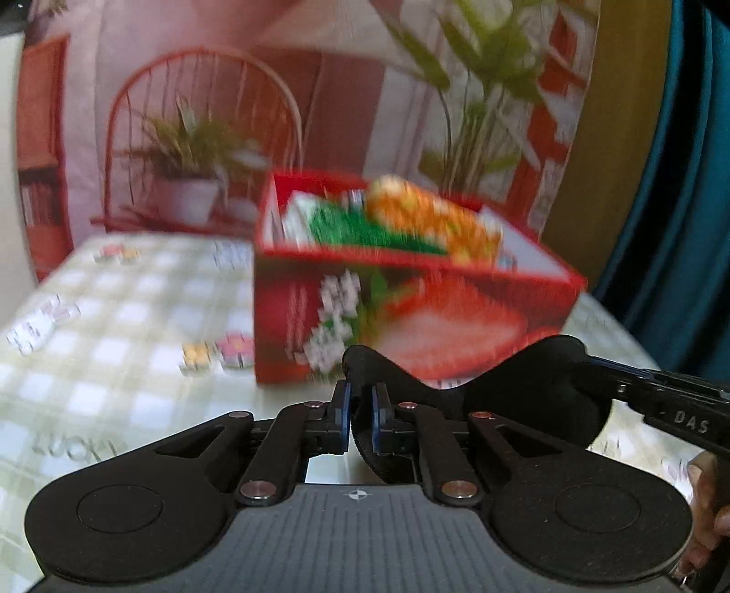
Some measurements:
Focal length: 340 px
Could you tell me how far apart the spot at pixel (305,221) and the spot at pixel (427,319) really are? It comes to 12.6 centimeters.
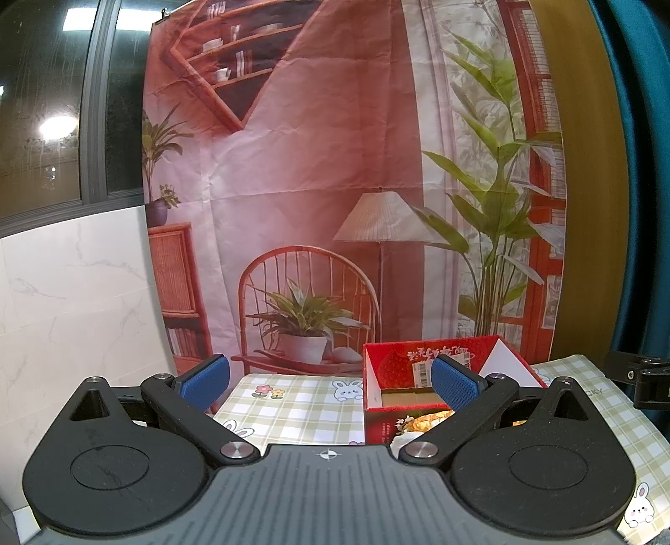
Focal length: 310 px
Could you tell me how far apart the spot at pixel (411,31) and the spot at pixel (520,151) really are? It comes to 39.3 centimeters.
